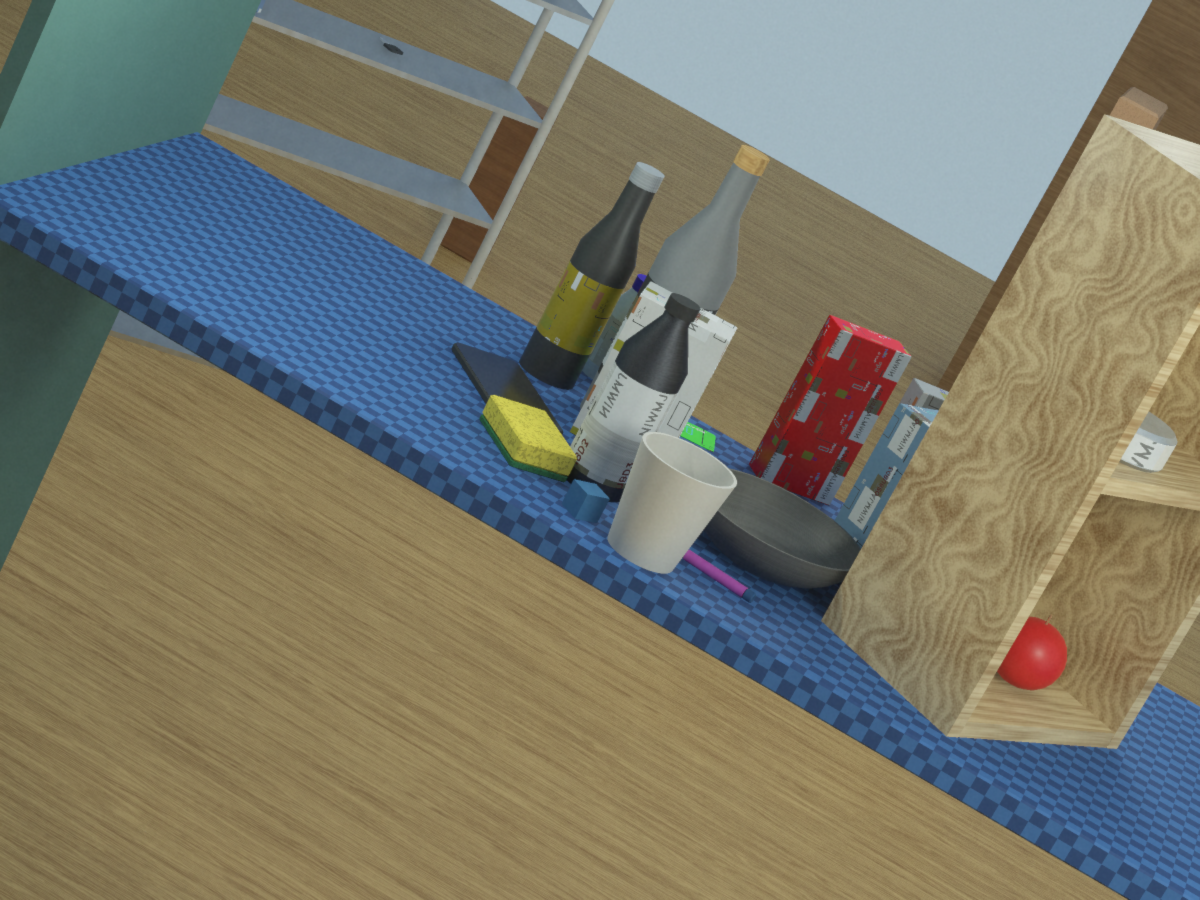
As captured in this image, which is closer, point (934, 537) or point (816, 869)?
point (934, 537)

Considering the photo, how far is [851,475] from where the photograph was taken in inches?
211.30

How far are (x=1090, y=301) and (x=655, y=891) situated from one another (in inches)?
47.65

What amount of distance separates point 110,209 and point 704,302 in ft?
1.852

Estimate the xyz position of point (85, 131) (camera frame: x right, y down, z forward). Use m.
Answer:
(-0.487, -0.301, 2.872)

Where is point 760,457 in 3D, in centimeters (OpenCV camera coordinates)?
(16.0, 0.7, 302.0)

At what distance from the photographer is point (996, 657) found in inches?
102.03

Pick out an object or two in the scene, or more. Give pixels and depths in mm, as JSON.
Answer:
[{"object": "box", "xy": [829, 410], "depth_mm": 2991}, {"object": "bottle", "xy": [590, 286], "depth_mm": 2935}]

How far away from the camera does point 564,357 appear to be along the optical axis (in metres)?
2.960

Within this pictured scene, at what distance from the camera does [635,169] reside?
2.920 m

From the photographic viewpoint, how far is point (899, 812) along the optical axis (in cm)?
408.3

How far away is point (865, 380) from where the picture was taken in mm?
2987

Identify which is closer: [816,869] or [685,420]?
[685,420]

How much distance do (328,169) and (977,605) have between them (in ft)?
6.227

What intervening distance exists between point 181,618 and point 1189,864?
4.616 feet

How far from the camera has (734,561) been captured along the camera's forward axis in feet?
8.991

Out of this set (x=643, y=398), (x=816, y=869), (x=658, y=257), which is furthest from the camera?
(x=816, y=869)

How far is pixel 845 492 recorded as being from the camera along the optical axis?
17.258 feet
